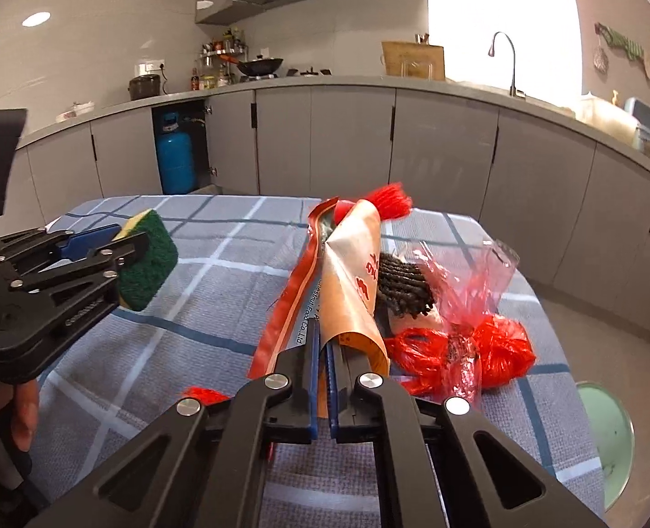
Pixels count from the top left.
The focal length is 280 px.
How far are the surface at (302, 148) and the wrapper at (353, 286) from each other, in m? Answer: 1.345 m.
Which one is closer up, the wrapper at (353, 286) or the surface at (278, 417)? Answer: The surface at (278, 417).
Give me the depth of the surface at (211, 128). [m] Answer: 1.623 m.
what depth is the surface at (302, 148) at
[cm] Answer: 133.9 cm.
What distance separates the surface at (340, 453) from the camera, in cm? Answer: 14.3 cm.
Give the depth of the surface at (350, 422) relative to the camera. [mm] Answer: 68 mm.
